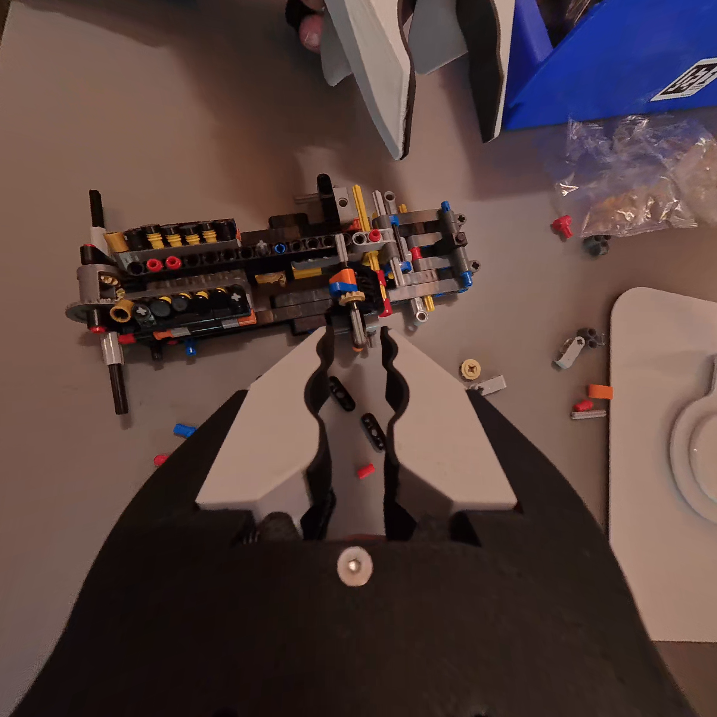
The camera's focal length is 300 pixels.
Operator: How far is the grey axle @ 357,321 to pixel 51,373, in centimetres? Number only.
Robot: 15.8
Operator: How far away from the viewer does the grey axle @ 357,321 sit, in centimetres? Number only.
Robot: 15.6
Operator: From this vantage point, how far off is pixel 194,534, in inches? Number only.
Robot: 2.2
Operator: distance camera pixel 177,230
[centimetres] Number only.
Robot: 14.7
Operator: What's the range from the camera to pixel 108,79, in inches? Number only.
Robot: 6.9
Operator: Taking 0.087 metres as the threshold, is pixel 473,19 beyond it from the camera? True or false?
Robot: True
